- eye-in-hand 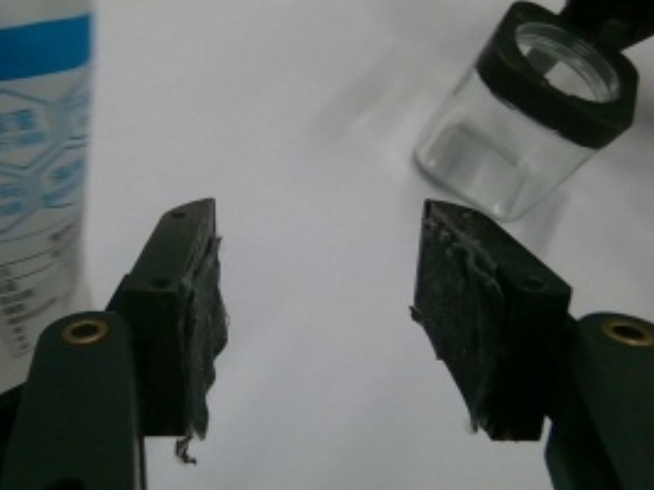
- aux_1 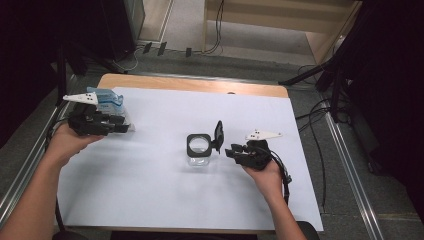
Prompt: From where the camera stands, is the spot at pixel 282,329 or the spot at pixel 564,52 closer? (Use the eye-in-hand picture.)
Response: The spot at pixel 282,329.

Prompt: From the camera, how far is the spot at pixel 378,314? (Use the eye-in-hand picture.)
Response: Approximately 24.8 cm.

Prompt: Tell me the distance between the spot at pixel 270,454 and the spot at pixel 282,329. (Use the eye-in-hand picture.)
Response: Approximately 5.1 cm.

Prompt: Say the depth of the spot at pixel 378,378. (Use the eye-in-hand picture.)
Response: Approximately 23.0 cm.

